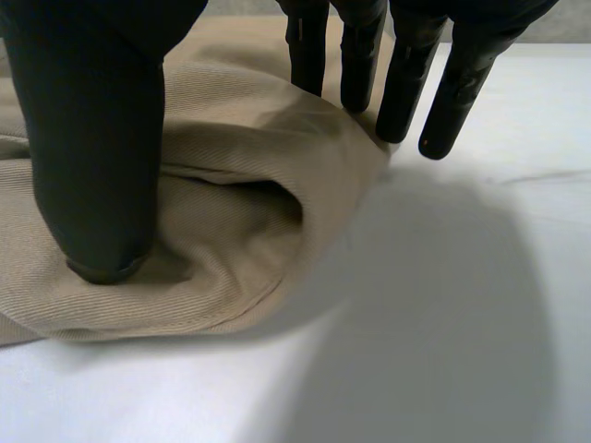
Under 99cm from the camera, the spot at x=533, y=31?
yes
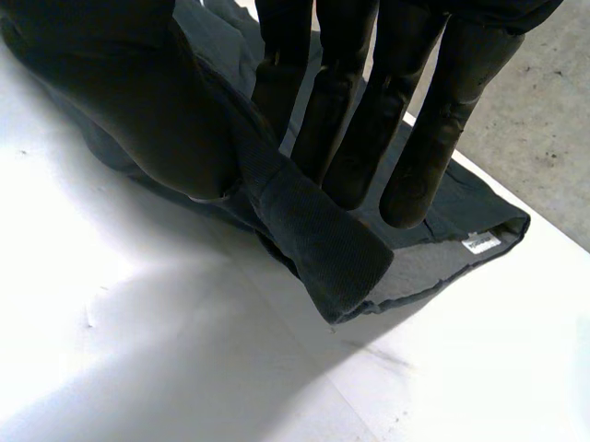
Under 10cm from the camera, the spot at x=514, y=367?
no
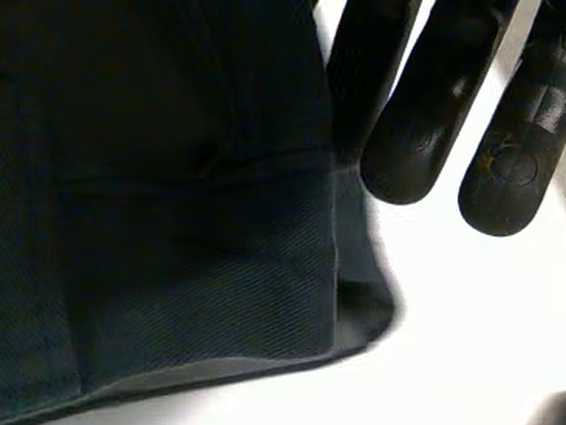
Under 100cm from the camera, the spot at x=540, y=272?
yes
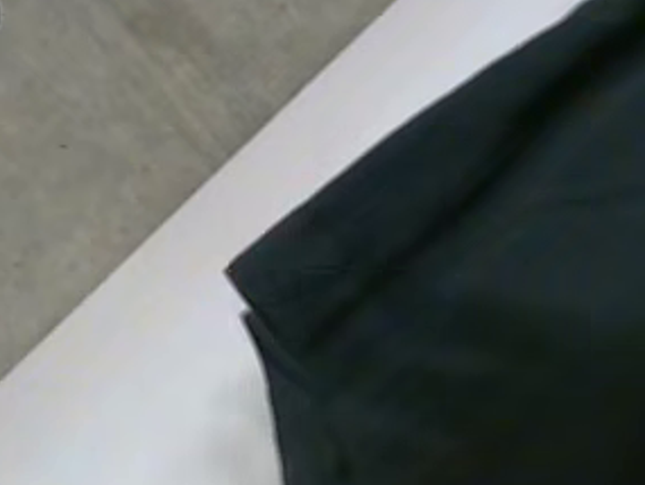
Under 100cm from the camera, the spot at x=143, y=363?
yes
